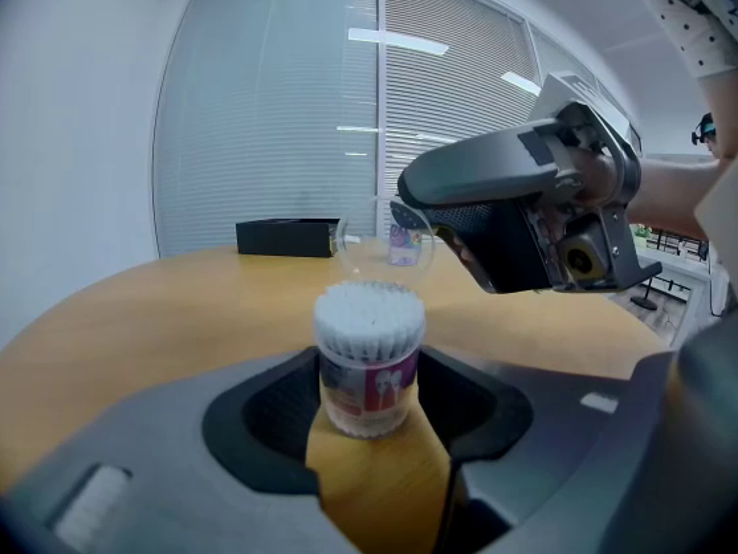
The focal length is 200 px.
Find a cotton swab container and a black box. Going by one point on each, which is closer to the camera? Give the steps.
Cotton swab container: at (367, 318), depth ≈ 7.9 cm
Black box: at (265, 236), depth ≈ 47.0 cm
Depths: 7.9 < 47.0
Closer to the camera: cotton swab container
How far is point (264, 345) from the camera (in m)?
0.164
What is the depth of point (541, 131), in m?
0.070
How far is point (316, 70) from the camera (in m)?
0.689
